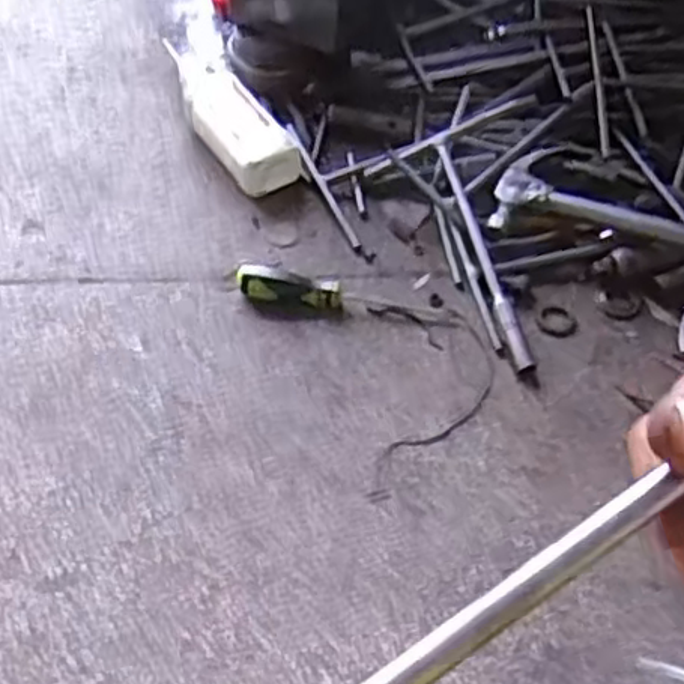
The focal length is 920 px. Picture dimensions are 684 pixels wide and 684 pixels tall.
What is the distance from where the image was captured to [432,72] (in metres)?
1.203

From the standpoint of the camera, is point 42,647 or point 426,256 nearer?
point 42,647

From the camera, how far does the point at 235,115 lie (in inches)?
43.02

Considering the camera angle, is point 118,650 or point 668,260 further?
point 668,260

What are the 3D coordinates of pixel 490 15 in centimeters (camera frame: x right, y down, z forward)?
(19.2, -41.8, 125.4)

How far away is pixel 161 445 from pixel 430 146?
1.578 ft

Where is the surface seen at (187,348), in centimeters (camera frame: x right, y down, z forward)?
(-15.9, 0.7, 94.8)

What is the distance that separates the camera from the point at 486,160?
1.085 m

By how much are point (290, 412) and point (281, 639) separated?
23.4 centimetres

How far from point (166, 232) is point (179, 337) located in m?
0.156

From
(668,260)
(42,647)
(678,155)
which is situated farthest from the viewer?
(678,155)

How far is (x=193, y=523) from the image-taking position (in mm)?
814

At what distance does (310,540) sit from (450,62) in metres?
0.677

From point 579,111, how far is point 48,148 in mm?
635

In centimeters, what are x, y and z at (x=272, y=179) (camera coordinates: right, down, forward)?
(-8.0, -18.3, 107.7)

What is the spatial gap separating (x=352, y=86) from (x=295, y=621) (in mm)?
712

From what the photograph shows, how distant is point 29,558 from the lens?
0.782 metres

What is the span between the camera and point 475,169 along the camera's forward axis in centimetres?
108.4

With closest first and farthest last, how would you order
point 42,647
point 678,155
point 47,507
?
point 42,647
point 47,507
point 678,155

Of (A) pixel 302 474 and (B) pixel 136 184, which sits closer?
(A) pixel 302 474

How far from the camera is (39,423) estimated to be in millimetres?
877

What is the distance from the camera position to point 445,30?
124.7 cm

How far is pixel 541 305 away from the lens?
3.348ft
